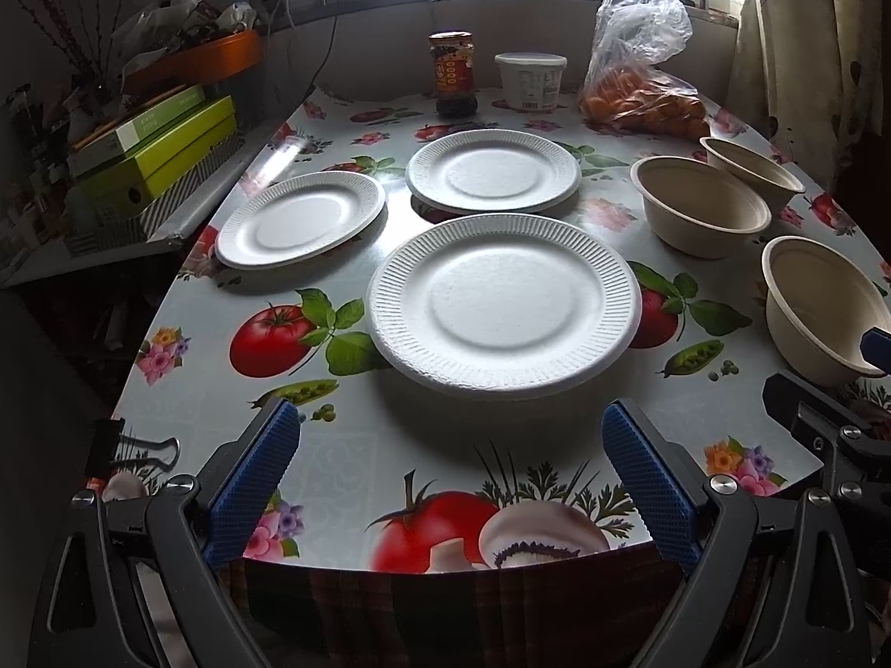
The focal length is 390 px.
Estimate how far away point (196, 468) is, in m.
0.18
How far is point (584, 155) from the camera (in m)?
0.43
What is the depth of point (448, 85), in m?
0.54
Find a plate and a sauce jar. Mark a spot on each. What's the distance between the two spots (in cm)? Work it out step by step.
Plate: at (512, 306), depth ≈ 24.9 cm
Sauce jar: at (451, 50), depth ≈ 49.8 cm
Gap in the image plane ≈ 36.7 cm
Depth gap = 49.8 - 24.9 = 24.9 cm
Straight-line distance = sqrt(gap in the image plane^2 + depth gap^2) = sqrt(36.7^2 + 24.9^2) = 44.3 cm
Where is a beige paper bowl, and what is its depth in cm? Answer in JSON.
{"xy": [700, 208], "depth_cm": 31.4}
